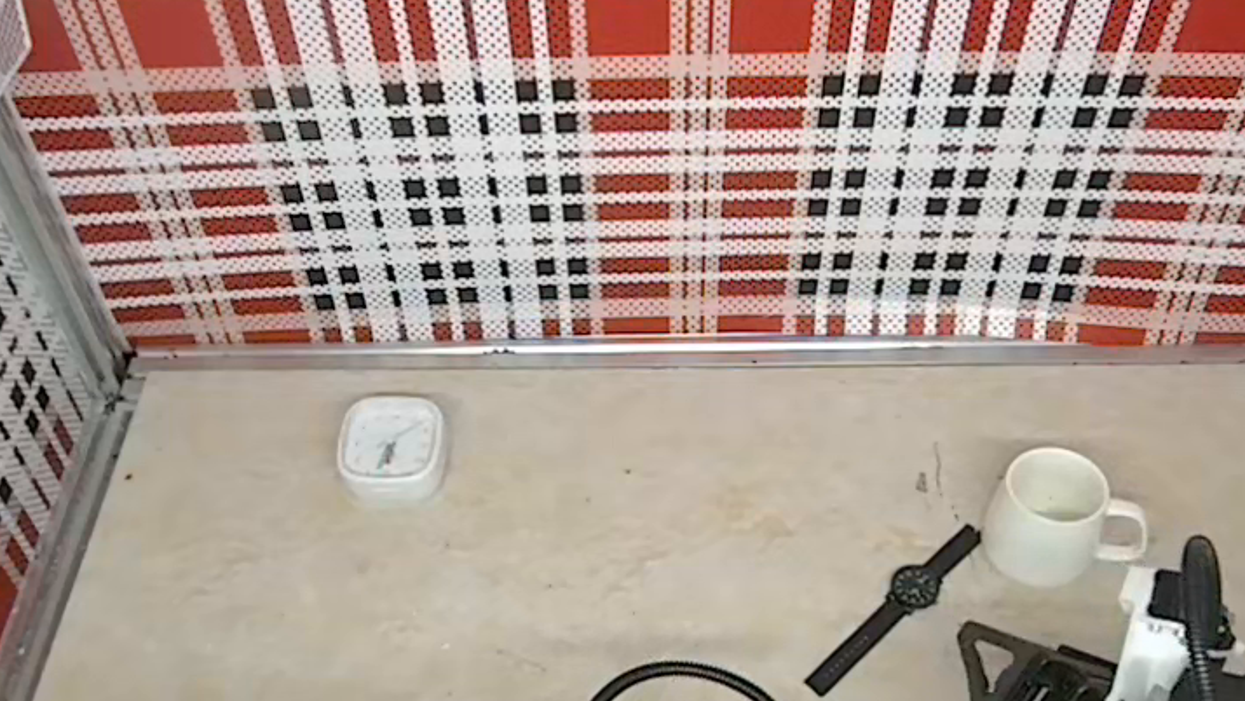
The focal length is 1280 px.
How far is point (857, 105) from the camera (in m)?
1.10
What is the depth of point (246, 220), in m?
1.18
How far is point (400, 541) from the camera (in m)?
1.10
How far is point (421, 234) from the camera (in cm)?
119.8
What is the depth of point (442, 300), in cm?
127.5
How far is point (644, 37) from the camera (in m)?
1.03
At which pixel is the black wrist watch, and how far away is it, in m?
(912, 588), 1.065 m
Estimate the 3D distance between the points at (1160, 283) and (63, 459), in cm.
107.1
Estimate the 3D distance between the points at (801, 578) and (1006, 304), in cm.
39.3
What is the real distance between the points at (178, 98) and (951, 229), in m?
0.70
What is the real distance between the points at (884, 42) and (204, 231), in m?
0.64
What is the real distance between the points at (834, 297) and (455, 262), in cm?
37.5
